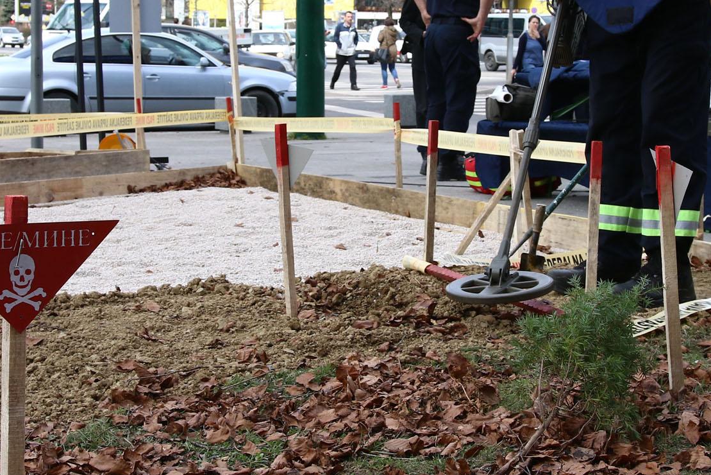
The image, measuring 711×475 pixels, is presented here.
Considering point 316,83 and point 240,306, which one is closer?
point 240,306

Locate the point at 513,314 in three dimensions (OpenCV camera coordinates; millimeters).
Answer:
(661, 321, 5387)

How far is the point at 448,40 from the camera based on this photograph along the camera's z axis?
10165 mm

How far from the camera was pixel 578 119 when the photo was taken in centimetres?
977

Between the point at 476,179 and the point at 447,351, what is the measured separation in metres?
5.86

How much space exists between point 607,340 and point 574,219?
11.9ft

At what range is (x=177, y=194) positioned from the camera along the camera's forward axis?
34.7 feet

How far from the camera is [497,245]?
25.7 feet

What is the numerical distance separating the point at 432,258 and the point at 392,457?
2.68 m

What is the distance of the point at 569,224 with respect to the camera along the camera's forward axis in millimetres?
7356

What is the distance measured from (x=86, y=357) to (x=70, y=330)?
50 centimetres

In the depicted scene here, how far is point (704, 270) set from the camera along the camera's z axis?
6.55 meters

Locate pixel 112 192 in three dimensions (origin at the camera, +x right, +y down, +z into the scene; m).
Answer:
(-2.06, -0.38, 10.81)

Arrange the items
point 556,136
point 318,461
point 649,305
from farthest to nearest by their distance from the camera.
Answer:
point 556,136 → point 649,305 → point 318,461

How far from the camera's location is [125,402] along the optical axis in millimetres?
4508

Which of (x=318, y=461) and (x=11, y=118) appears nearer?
(x=318, y=461)

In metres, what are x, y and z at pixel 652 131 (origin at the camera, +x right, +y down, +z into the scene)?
(1.16, -0.42, 4.99)

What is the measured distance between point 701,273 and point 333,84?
28.9 meters

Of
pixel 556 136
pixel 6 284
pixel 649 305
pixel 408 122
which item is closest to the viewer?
pixel 6 284

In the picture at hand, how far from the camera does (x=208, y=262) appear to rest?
7.52 m

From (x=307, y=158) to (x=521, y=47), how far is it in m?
7.68

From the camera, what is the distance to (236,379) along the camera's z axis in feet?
15.6

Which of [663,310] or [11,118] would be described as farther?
[11,118]
